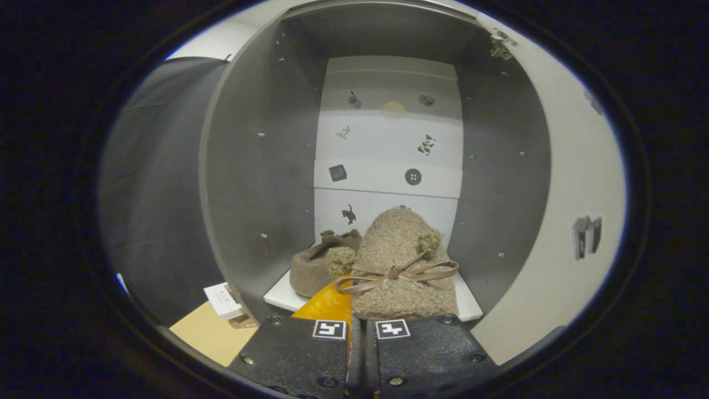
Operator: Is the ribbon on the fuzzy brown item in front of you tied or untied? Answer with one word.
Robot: Tied
Operator: the depth at the cabinet near (254, 183) (centimeters)? Number only.
Robot: 21.6
Operator: What's the range from the camera to the spot at (350, 178) (centimeters)? Number only.
Robot: 41.6
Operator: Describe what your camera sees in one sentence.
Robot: Through a round fisheye view, a fuzzy brown knitted item with a ribbon bow and pom-poms sits just beyond the black gripper jaws, with another brown soft item and something orange-yellow beside it, inside a grey-walled compartment whose pale back panel has small dark pictures on it.
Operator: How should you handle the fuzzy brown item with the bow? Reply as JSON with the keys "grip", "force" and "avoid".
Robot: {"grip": "pinch a fold of the thick knitted body between the jaws", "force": "gentle", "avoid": "pulling on the ribbon bow or the pom-poms"}
Operator: Estimate how far from the lens the spot at (445, 153) is. Use centimeters. Number only.
Robot: 37.1
Operator: Tell me whether the point near (468, 305) is closer to the camera than the small box near (222, 302). Reply YES or NO.
Robot: YES
